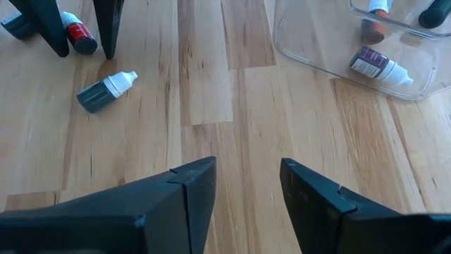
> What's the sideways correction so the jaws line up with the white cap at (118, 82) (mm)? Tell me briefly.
102 mm to the left, roughly.
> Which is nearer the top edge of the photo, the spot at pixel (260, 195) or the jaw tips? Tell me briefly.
The jaw tips are closer to the top edge than the spot at pixel (260, 195).
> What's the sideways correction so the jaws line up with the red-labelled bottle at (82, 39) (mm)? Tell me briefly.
139 mm to the left, roughly.
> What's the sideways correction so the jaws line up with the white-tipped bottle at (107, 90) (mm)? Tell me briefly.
109 mm to the left, roughly.
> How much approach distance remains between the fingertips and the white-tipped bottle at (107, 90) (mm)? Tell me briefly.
Roughly 85 mm ahead of the tips.
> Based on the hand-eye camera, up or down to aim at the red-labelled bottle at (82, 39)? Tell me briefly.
Move the hand up.
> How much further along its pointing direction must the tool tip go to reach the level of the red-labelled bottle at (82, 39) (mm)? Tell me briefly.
The red-labelled bottle at (82, 39): 116 mm.
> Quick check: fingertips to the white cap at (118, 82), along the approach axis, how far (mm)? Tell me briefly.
Estimated 91 mm.
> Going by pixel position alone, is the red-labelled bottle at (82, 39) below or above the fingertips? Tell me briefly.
In the 2D image, the red-labelled bottle at (82, 39) is above the fingertips.
